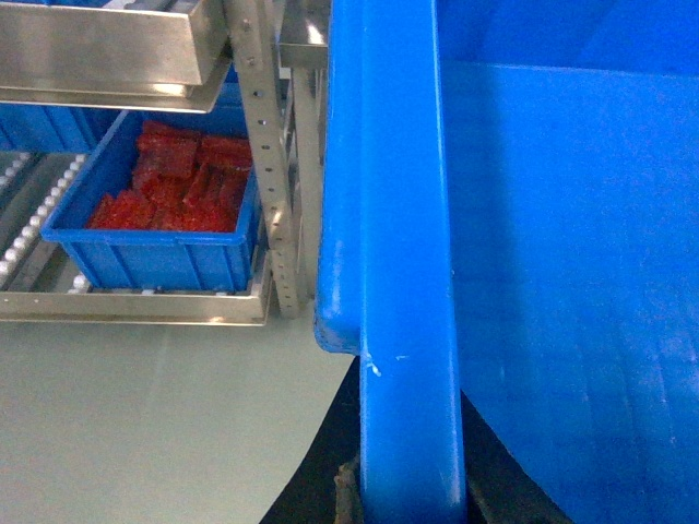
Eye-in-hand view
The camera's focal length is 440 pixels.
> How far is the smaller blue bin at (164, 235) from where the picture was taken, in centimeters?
81.1 cm from the camera.
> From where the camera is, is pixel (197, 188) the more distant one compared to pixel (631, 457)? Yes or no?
yes
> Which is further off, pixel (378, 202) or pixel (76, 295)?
My answer is pixel (76, 295).
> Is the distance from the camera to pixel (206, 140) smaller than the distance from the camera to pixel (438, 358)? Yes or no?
no
